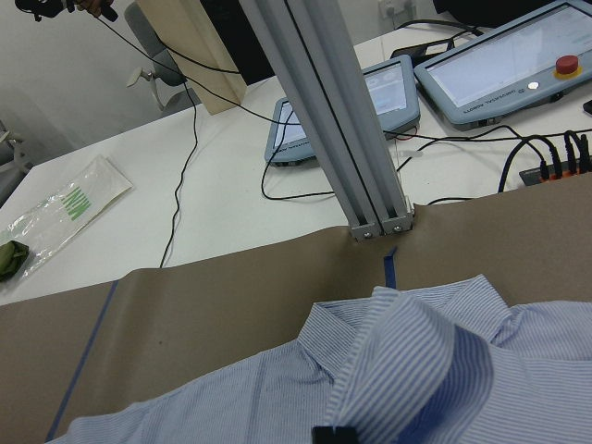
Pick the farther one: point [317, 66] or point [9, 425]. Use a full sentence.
Of the two, point [317, 66] and point [9, 425], the farther is point [9, 425].
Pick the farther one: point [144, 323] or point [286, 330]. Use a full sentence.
Of the two, point [144, 323] and point [286, 330], the farther is point [144, 323].
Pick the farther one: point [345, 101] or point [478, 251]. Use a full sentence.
Of the two, point [345, 101] and point [478, 251], the farther is point [478, 251].
